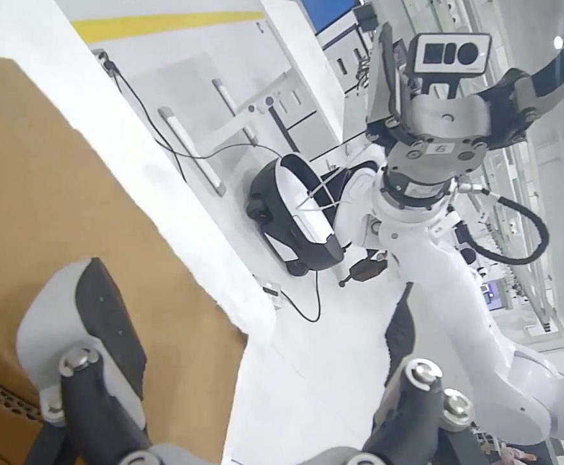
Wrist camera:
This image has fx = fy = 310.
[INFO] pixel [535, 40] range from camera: 539cm
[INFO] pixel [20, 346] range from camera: 7cm
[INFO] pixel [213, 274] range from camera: 44cm
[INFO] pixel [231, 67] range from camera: 255cm
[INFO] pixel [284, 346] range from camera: 168cm
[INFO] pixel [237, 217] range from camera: 178cm
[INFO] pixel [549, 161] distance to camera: 522cm
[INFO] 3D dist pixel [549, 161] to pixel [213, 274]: 660cm
